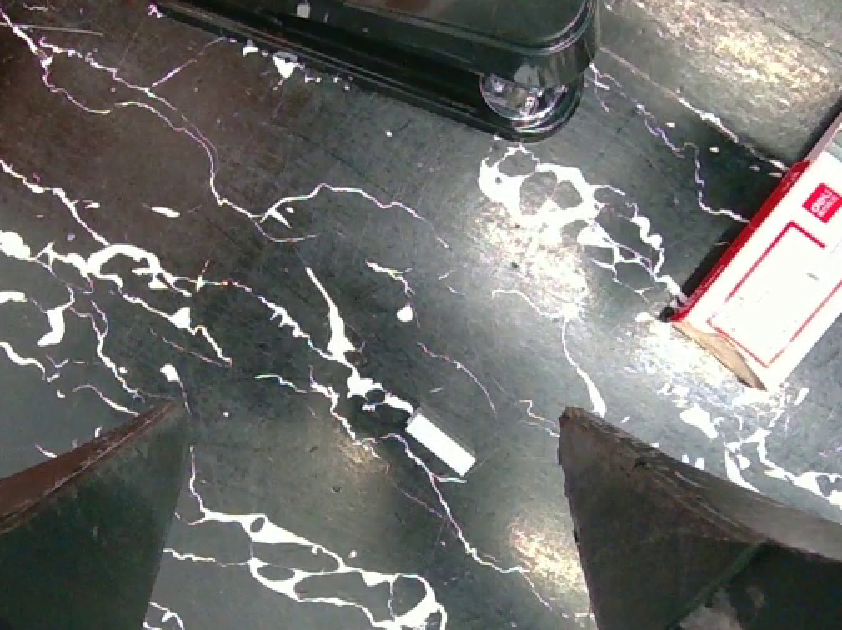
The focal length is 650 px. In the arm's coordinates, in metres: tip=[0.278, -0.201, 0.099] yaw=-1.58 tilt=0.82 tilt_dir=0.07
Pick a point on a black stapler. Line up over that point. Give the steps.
Black stapler: at (472, 25)
Where the gripper would land: (390, 381)
Gap right in the image ~ 0.022 m
Gap up in the image ~ 0.098 m
Image right, in the arm's axes = (cos(yaw), sin(yaw)) = (cos(-1.58), sin(-1.58)) = (-0.009, -1.000)
Image up, in the arm's axes = (-sin(yaw), cos(yaw)) = (1.000, -0.009)
Move = gap right * image right + gap up * image up = 0.022 * (-0.009, -1.000) + 0.098 * (1.000, -0.009) = (0.098, -0.023) m
Goal = tip + move = (0.278, -0.201) + (0.098, -0.023) = (0.376, -0.224) m
Distance to move = sqrt(0.098**2 + (-0.023)**2) = 0.101 m
Lined up before the move (within 0.02 m)? 0.101 >= 0.02, so no
